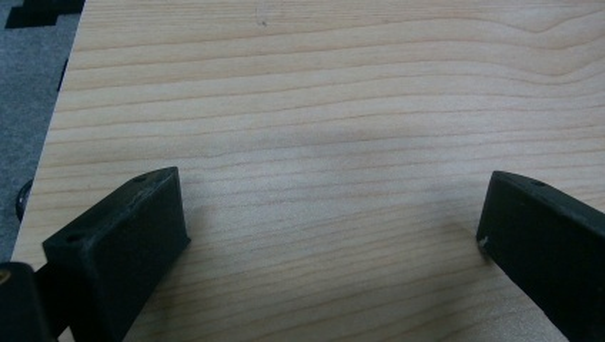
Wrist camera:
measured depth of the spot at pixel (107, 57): 130 millimeters.
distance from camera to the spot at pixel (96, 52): 132 millimeters.
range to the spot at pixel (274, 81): 126 millimeters.
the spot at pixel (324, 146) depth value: 114 millimeters.
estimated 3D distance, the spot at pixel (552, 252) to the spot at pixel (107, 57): 164 millimeters.
